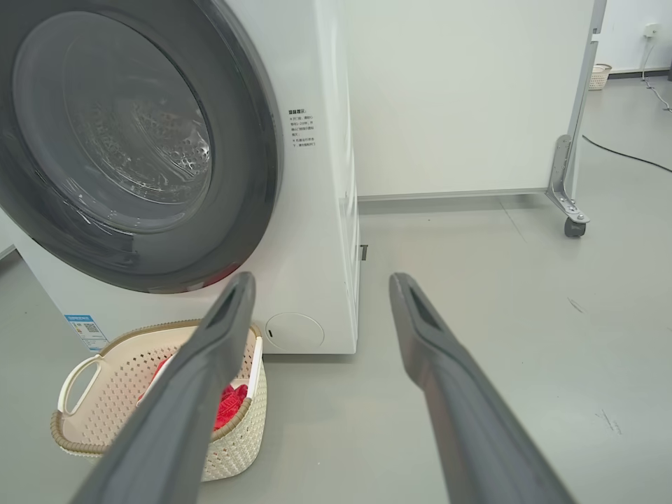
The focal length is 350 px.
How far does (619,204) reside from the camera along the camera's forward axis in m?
1.096

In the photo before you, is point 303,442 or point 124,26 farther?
point 303,442

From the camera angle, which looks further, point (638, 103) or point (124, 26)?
point (638, 103)

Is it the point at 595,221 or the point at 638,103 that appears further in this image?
the point at 638,103

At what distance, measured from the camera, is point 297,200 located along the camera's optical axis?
0.481m

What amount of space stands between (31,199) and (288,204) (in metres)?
0.390

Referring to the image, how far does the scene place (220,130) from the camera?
1.333ft

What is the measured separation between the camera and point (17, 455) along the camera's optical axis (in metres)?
0.527

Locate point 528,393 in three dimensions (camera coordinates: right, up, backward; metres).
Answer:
(0.319, -0.236, -0.579)

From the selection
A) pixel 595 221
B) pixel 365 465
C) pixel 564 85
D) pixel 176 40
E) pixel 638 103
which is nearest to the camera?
pixel 176 40

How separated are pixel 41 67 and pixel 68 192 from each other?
0.565 feet

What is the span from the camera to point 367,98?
966mm

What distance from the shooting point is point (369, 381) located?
622 mm

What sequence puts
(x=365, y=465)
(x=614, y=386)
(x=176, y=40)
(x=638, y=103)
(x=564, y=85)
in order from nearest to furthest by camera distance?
1. (x=176, y=40)
2. (x=365, y=465)
3. (x=614, y=386)
4. (x=564, y=85)
5. (x=638, y=103)

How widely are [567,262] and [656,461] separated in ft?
1.676

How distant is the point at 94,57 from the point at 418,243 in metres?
0.846

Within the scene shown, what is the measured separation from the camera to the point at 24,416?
1.967ft

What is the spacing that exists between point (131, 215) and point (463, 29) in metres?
0.849

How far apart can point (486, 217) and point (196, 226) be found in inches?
36.63

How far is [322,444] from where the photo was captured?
0.524m

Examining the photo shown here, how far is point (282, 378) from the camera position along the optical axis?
2.109 feet

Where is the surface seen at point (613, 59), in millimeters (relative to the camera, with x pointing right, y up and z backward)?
(1880, 1302, -2487)

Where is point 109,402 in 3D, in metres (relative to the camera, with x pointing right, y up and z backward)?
(-0.372, -0.247, -0.517)
